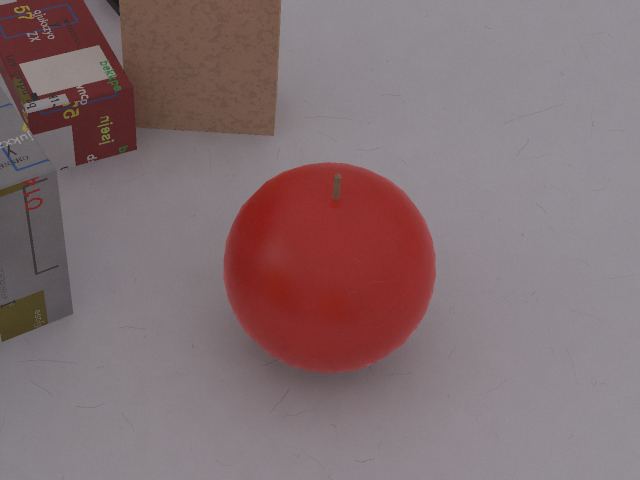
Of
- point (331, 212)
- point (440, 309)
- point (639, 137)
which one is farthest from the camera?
point (639, 137)

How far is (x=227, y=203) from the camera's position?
0.565 meters

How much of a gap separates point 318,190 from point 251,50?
0.371ft

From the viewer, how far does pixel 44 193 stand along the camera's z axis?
466 millimetres

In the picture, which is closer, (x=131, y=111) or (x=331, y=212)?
(x=331, y=212)

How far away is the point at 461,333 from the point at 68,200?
6.83 inches

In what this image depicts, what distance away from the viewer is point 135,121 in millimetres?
591

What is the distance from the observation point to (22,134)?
0.472m

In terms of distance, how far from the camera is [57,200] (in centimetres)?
47.2

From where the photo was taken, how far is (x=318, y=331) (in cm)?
46.2

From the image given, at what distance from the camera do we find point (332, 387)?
0.501 meters

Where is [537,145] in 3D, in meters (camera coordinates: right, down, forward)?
(0.098, -0.043, 0.601)

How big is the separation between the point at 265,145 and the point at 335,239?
5.62 inches

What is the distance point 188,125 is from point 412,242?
0.525ft

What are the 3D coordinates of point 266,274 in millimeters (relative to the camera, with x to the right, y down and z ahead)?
(-18, 12, 462)

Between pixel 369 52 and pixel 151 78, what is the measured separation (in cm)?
11.9

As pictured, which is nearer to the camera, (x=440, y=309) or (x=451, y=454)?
(x=451, y=454)

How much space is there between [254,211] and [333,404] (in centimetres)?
7.9

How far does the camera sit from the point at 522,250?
21.87 inches

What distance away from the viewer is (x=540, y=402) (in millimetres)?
501

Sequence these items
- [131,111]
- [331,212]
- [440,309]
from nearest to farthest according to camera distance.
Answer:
[331,212], [440,309], [131,111]

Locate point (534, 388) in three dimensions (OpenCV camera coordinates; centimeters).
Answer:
(8.1, 5.6, 50.6)

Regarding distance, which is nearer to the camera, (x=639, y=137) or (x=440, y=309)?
(x=440, y=309)
